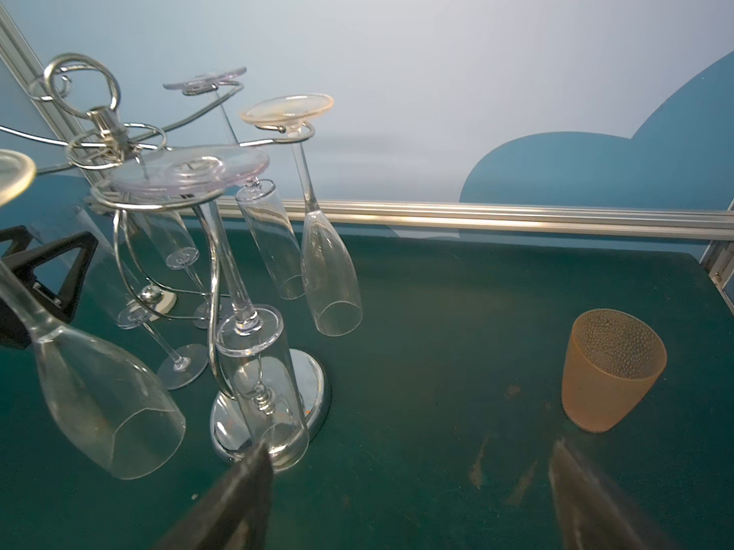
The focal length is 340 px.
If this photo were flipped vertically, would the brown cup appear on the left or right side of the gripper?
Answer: Right.
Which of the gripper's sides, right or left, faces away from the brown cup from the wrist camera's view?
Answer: Left.
